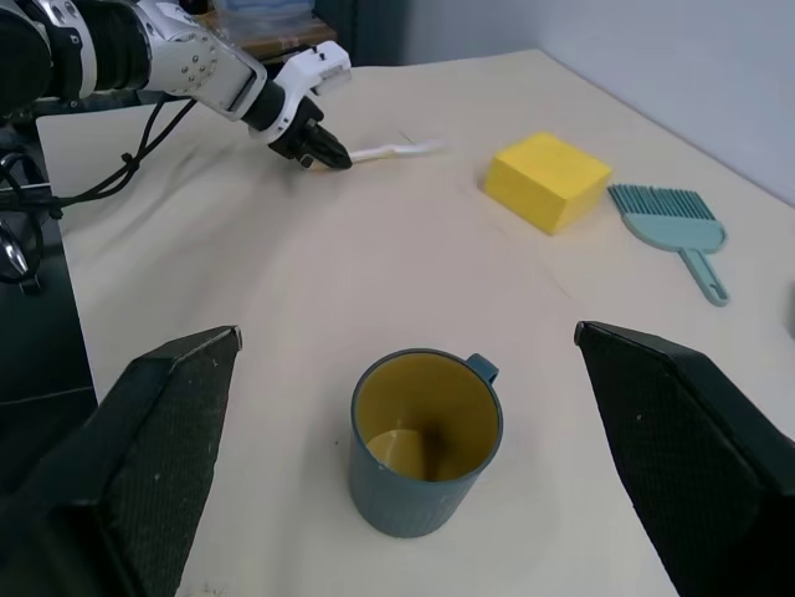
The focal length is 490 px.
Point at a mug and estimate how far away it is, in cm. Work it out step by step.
Pixel: (426, 413)
Endpoints: (424, 533), (428, 349)
Size in pixels = √((428 − 424)² + (533 − 349)²) = 184 px
True size ≈ 10.6 cm
Distance from the camera = focal length × true size ÷ size in pixels = 490 × 10.6 ÷ 184 = 28.2 cm
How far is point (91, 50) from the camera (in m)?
0.311
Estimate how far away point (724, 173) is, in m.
0.642
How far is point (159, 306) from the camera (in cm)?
38.2
